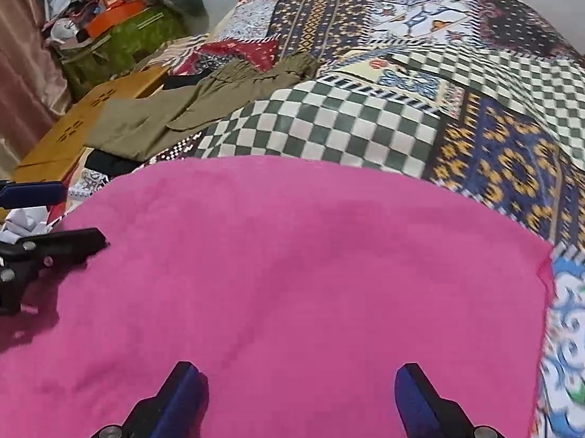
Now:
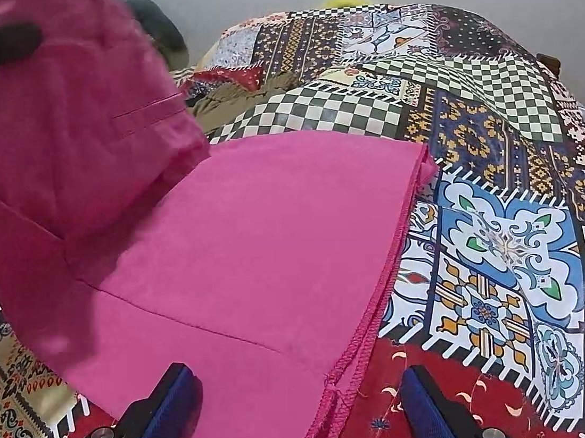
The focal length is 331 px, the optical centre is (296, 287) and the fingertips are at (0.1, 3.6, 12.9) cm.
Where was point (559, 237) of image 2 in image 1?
out of view
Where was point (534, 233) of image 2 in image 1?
[575, 309]
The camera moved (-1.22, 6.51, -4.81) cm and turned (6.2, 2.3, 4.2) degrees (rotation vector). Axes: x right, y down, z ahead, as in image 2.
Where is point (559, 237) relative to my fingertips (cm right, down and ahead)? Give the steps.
Match in image 1: out of view, so can't triangulate
Depth ≈ 20.2 cm
Right of the camera ≈ 21.3 cm
Down from the camera ≈ -4.1 cm
From the fingertips = (right, down, depth) - fingertips = (21.3, -4.1, 20.2) - (0.1, 3.6, 12.9) = (21.2, -7.7, 7.3) cm
If I closed now, would that point be between the fingertips? no
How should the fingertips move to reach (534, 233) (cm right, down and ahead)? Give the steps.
Match in image 1: (575, 309)
Lens distortion: too large to triangulate
Depth ≈ 22.0 cm
Right of the camera ≈ 19.8 cm
Down from the camera ≈ -4.5 cm
From the fingertips = (right, down, depth) - fingertips = (19.8, -4.5, 22.0) - (0.1, 3.6, 12.9) = (19.7, -8.1, 9.1) cm
If I closed now, would that point be between the fingertips? no
